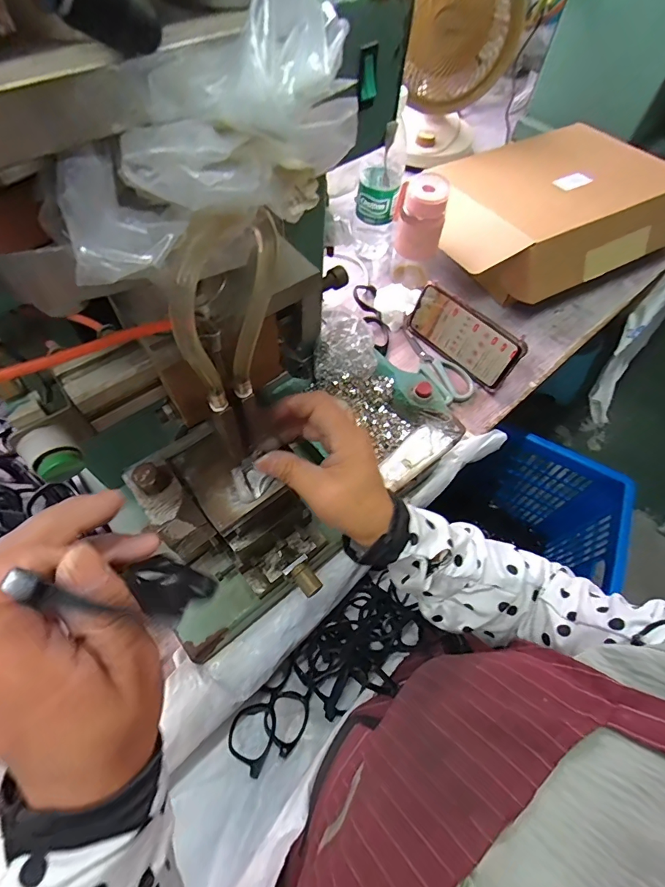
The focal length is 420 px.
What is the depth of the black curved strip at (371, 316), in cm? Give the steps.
Edges: (362, 285), (385, 356)
Physical size across the view ≈ 11.5 cm
Size in pixels = √((385 - 362)² + (356 - 285)²) = 75 px
Distance = focal length · physical size / size in pixels = 420 · 11.5 / 75 = 64.4 cm
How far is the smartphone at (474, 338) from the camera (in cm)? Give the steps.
Edges: (415, 306), (512, 370)
Physical size across the view ≈ 16.1 cm
Size in pixels = √((512 - 415)² + (370 - 306)²) = 116 px
Distance = focal length · physical size / size in pixels = 420 · 16.1 / 116 = 58.3 cm
